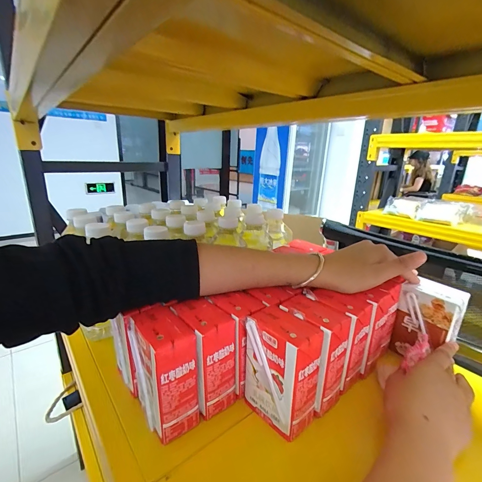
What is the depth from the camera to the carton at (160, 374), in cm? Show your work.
Edges: (156, 305), (178, 436)
Physical size across the view ≈ 13.2 cm
Size in pixels = √((178 − 156)² + (436 − 305)²) = 133 px
Focal length ≈ 280 px
Distance from the camera = focal length × physical size / size in pixels = 280 × 13.2 / 133 = 27.8 cm
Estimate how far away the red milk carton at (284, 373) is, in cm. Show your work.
Edges: (284, 311), (282, 436)
Physical size across the view ≈ 12.7 cm
Size in pixels = √((284 − 282)² + (436 − 311)²) = 125 px
Distance from the camera = focal length × physical size / size in pixels = 280 × 12.7 / 125 = 28.4 cm
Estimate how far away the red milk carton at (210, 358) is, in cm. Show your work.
Edges: (198, 299), (229, 406)
Physical size across the view ≈ 12.0 cm
Size in pixels = √((229 − 198)² + (406 − 299)²) = 111 px
Distance from the camera = focal length × physical size / size in pixels = 280 × 12.0 / 111 = 30.3 cm
